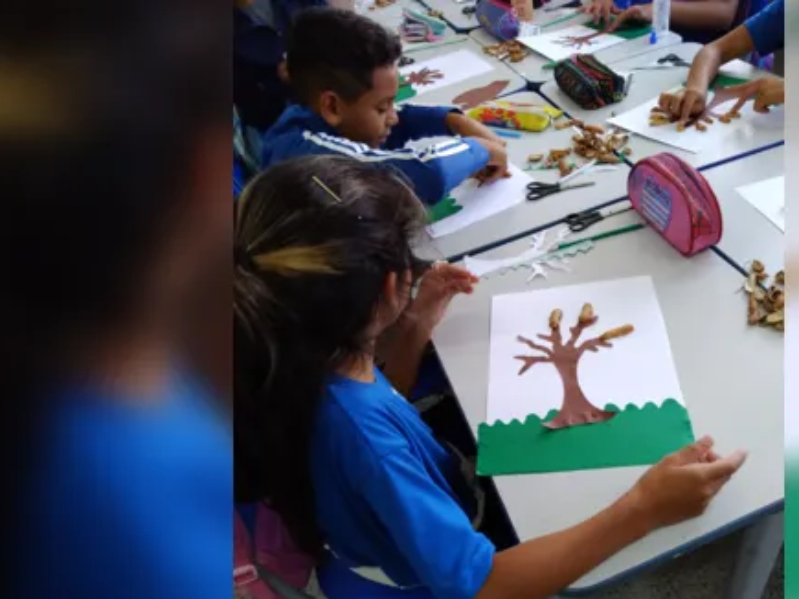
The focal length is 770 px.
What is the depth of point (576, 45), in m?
2.100
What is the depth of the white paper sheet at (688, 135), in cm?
158.0
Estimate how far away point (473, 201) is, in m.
1.485
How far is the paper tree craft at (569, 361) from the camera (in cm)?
106.6
